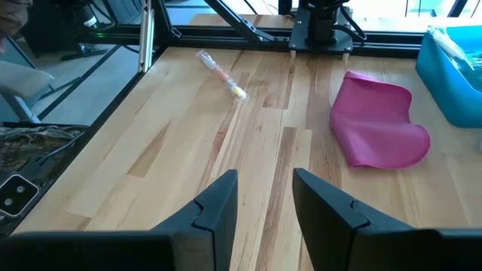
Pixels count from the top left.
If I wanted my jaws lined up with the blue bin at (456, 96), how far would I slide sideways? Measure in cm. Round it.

Around 29 centimeters to the right.

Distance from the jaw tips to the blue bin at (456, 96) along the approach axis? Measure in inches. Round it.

The blue bin at (456, 96): 10 inches.

